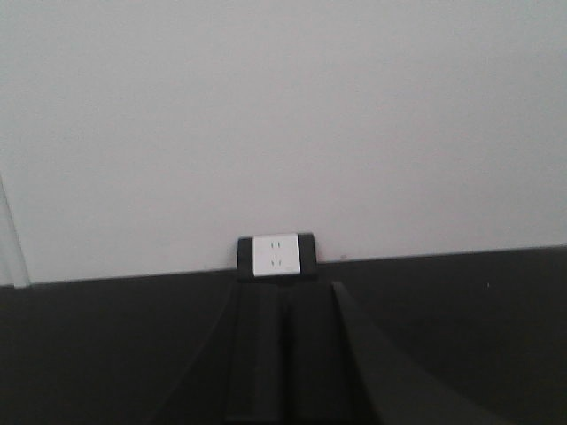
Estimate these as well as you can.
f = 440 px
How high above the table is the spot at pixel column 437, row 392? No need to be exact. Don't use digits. thirty-five centimetres
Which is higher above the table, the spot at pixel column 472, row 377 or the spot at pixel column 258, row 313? the spot at pixel column 258, row 313
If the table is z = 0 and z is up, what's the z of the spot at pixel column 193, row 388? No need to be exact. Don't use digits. thirty-five centimetres
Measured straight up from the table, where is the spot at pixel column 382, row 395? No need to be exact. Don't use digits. thirty-five centimetres
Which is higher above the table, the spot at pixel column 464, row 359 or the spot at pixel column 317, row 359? the spot at pixel column 317, row 359
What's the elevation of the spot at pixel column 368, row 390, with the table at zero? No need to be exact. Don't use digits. thirty-five centimetres
